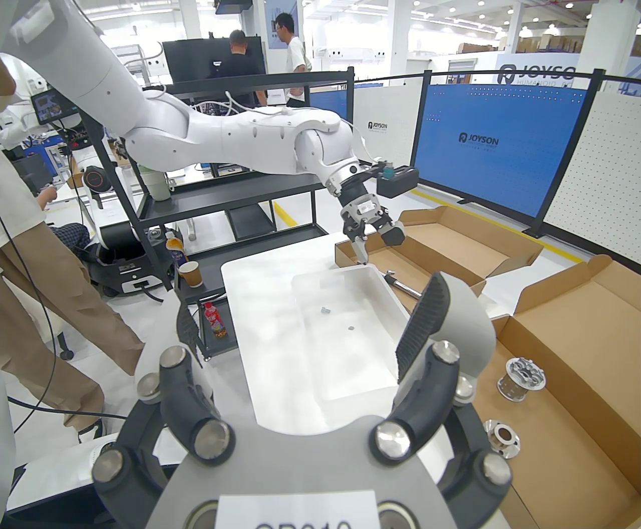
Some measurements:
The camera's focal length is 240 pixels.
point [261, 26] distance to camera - 322.2 cm
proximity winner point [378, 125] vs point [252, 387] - Point [252, 387]
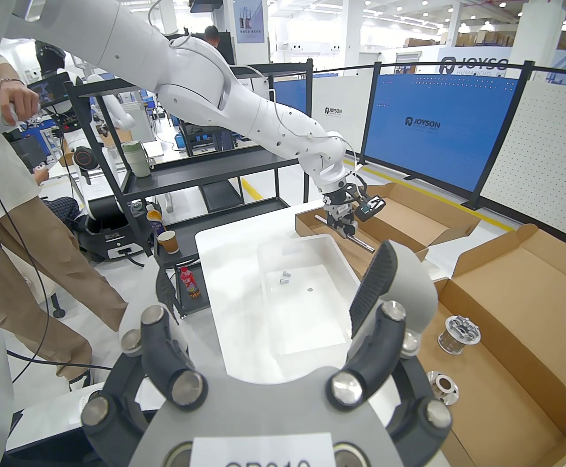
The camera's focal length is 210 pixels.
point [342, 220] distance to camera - 56.9 cm
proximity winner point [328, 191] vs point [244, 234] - Point [328, 191]
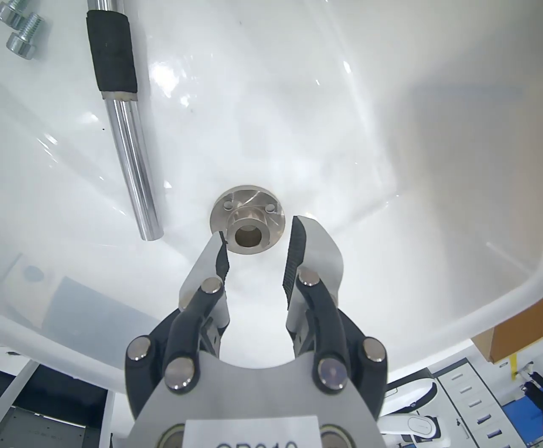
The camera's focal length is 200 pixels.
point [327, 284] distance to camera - 9.2 cm
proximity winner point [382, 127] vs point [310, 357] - Point [310, 357]
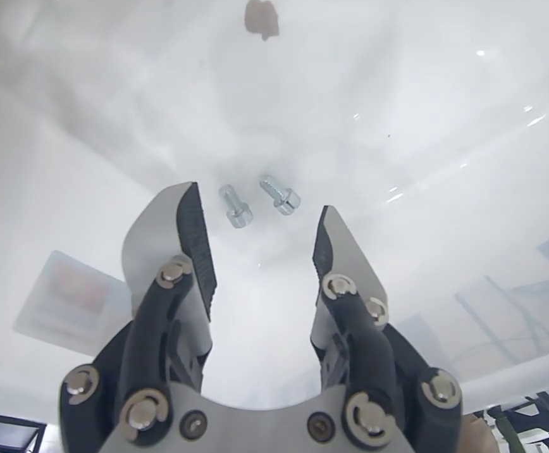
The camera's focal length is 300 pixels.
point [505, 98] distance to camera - 14.1 cm
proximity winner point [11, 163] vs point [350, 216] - Point [11, 163]
